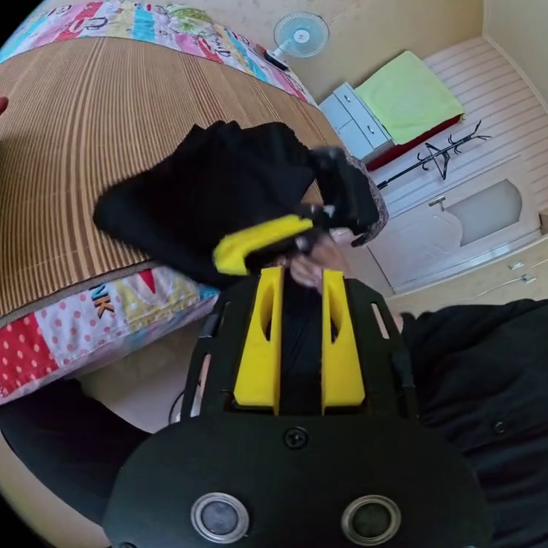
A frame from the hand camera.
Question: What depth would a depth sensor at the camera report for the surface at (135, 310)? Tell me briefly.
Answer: Somewhere near 249 millimetres.

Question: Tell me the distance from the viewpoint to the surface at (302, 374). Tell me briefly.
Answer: Maybe 409 millimetres.

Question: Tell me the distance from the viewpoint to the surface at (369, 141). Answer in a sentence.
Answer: It's 1788 millimetres away.

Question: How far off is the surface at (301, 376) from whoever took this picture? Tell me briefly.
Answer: 405 millimetres or so.

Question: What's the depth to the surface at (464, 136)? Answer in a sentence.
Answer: It's roughly 1343 millimetres from the lens.

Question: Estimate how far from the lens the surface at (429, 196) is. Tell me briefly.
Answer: About 1845 millimetres from the camera.

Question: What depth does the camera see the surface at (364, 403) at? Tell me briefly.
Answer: 57 millimetres or so.

